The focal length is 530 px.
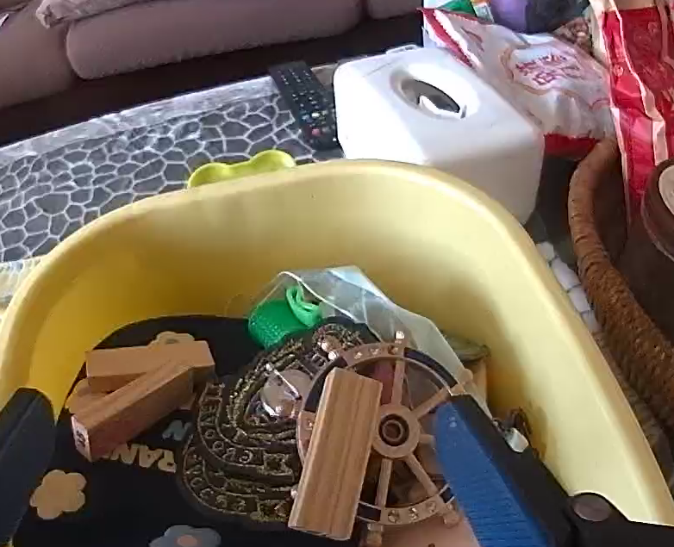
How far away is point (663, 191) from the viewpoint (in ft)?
0.925

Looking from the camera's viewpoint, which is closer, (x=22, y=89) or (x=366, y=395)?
(x=366, y=395)

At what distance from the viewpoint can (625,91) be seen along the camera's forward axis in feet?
1.087

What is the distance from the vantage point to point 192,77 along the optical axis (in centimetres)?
102.6

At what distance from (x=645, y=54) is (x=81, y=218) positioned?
0.517 m

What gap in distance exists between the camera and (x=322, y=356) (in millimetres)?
188

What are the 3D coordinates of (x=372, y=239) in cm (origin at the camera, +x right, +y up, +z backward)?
(1.7, 1.6, -24.8)

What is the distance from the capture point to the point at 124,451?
167 mm

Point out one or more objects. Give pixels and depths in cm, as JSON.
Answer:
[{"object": "wheel", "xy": [400, 426], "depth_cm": 17.0}, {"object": "wood block", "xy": [335, 465], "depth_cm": 14.8}, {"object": "yellow tub", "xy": [533, 263], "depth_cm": 18.8}]

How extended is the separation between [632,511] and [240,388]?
139mm

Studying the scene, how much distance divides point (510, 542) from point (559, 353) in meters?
0.103

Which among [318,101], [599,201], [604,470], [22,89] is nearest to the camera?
[604,470]

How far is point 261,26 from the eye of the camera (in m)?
0.971

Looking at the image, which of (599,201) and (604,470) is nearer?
(604,470)

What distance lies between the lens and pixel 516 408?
0.190 meters

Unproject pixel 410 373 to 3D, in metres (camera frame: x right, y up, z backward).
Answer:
(0.026, -0.034, -0.182)

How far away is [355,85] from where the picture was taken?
16.14 inches
